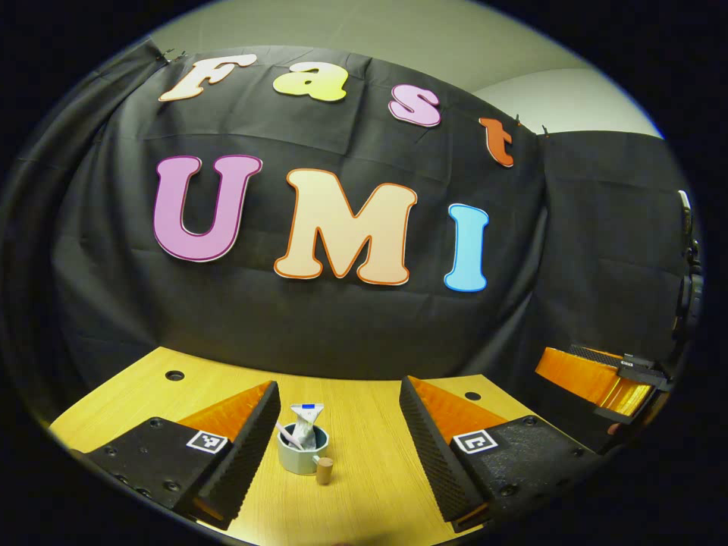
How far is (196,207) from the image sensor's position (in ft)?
1.52

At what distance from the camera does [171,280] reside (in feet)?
1.55

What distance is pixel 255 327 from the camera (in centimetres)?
55.7

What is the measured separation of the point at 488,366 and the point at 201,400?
0.86 meters

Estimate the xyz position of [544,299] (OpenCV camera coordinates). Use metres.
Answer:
(0.629, 0.100, 0.668)

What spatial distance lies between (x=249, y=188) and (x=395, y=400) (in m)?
0.72

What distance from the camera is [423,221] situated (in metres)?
0.65

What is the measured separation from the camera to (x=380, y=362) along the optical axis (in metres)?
0.66

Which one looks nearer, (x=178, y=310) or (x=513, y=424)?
(x=513, y=424)

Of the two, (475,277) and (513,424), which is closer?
(513,424)

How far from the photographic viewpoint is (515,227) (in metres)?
0.70

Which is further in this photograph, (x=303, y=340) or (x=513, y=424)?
(x=303, y=340)

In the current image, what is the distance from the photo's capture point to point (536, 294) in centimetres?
69.9

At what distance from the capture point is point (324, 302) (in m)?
0.59

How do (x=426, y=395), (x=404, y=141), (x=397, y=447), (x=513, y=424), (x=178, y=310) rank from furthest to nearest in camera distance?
1. (x=404, y=141)
2. (x=178, y=310)
3. (x=397, y=447)
4. (x=426, y=395)
5. (x=513, y=424)

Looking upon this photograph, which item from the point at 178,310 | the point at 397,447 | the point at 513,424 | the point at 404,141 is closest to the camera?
the point at 513,424

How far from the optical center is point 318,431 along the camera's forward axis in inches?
11.79

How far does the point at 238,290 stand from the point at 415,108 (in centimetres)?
82.2

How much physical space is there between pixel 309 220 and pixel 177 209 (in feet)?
1.12

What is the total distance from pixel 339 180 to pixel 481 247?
0.48 m

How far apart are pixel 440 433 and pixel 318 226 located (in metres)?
0.54

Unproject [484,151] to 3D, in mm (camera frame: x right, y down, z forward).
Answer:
(438, -489, 687)

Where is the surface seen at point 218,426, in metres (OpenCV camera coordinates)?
(-0.061, 0.076, 0.070)
